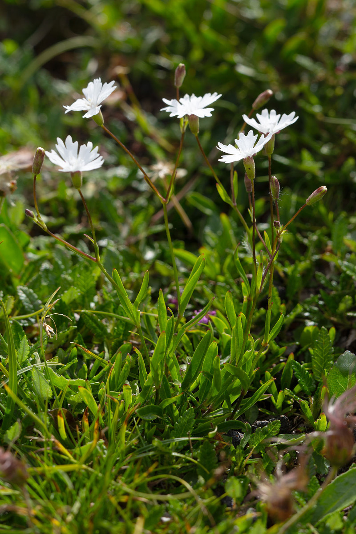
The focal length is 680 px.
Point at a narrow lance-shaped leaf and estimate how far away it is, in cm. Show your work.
Pixel: (192, 283)
Endpoints: (180, 314), (203, 254)
Size in pixels = sqrt((203 - 180)^2 + (314 - 254)^2) = 64 px
True size: about 2.0 cm
Depth = focal length * true size / size in pixels = 680 * 2.0 / 64 = 21.2 cm
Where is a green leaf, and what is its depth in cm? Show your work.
Pixel: (196, 361)
Endpoints: (184, 390), (209, 330)
Size in pixels = sqrt((209 - 184)^2 + (390 - 330)^2) = 65 px
True size: about 2.0 cm
Depth = focal length * true size / size in pixels = 680 * 2.0 / 65 = 20.9 cm
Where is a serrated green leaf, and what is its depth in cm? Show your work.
Pixel: (321, 354)
Endpoints: (319, 379), (324, 326)
Size in pixels = sqrt((324 - 319)^2 + (379 - 326)^2) = 53 px
True size: about 1.7 cm
Depth = focal length * true size / size in pixels = 680 * 1.7 / 53 = 21.8 cm
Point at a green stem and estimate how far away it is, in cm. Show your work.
Pixel: (172, 259)
Endpoints: (163, 202), (176, 323)
Size in pixels = sqrt((176 - 163)^2 + (323 - 202)^2) = 122 px
True size: about 3.7 cm
Depth = focal length * true size / size in pixels = 680 * 3.7 / 122 = 20.6 cm
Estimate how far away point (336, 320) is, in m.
0.25
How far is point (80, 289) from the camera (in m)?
0.24
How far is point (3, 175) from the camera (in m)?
0.24
